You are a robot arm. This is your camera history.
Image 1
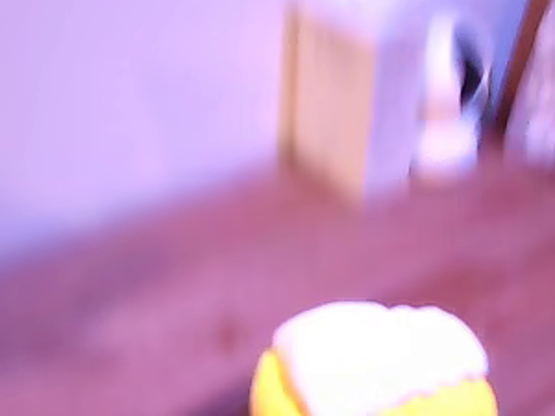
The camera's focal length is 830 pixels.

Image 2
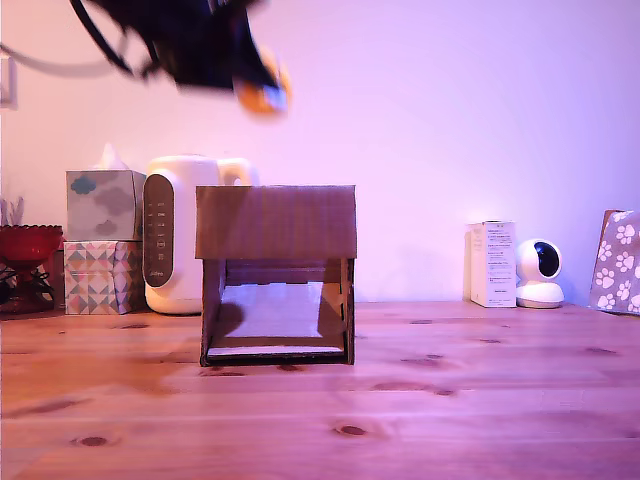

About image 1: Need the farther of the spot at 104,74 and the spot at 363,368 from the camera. The spot at 104,74.
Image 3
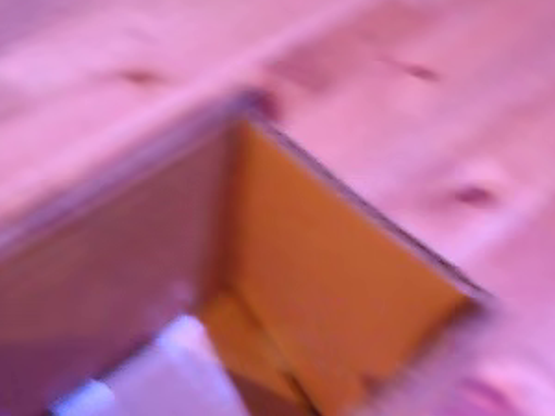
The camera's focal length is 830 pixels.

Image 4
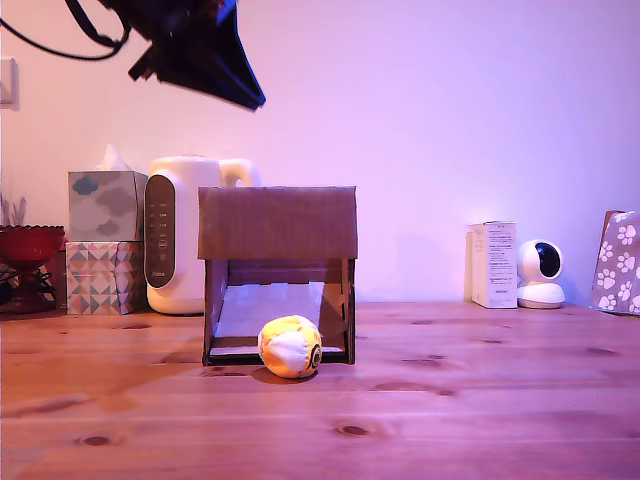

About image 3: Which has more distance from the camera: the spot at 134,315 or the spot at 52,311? The spot at 134,315.
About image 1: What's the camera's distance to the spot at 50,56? 53.7 centimetres.
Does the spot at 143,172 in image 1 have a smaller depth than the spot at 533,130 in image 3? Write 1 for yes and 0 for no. 0
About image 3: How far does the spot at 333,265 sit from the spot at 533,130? 27.5 centimetres.
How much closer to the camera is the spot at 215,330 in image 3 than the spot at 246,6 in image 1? 21.7 centimetres.
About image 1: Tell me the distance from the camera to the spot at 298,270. 58.2 centimetres.
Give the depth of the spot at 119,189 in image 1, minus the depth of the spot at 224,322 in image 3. 23.1 centimetres.
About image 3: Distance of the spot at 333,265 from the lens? 27.7 centimetres.
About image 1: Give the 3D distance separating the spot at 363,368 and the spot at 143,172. 54.2 centimetres.
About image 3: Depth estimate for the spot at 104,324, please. 32.2 centimetres.
